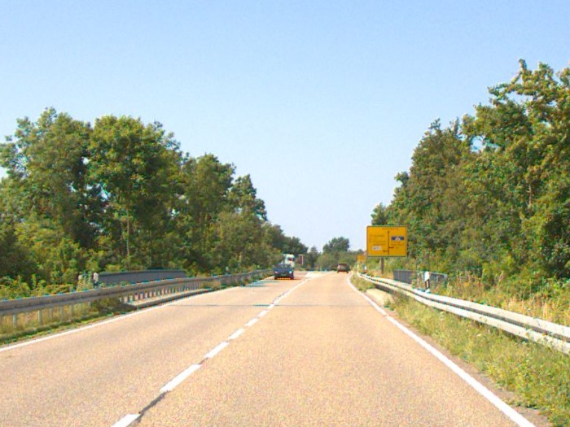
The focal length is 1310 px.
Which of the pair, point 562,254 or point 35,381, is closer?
point 35,381

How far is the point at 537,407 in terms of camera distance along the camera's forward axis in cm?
1345

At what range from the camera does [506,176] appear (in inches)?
1744

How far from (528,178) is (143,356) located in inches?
729

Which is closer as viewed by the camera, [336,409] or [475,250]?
[336,409]

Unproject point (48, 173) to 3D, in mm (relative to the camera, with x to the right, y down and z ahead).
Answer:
(-14268, -2283, 80657)

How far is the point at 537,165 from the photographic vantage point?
37070 millimetres

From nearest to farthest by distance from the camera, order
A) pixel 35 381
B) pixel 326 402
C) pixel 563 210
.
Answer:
1. pixel 326 402
2. pixel 35 381
3. pixel 563 210

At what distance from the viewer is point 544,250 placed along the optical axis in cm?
3989

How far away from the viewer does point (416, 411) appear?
1322cm

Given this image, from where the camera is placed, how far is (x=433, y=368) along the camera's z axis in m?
18.6

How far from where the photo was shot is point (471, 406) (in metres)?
13.8

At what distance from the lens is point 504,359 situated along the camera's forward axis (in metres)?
16.6

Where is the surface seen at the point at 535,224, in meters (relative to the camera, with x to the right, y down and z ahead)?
(7.64, 0.31, 39.79)

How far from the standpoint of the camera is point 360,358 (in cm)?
2077

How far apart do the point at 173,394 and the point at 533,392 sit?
13.4ft

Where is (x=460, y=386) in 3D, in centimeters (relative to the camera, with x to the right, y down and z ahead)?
(213, 200, 1577)

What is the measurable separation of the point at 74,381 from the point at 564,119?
2206 cm

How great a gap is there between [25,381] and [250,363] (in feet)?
12.5

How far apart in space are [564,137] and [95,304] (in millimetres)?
14360

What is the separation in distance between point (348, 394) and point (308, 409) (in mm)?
1502

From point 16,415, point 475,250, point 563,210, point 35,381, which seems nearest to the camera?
point 16,415

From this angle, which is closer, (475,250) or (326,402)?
(326,402)
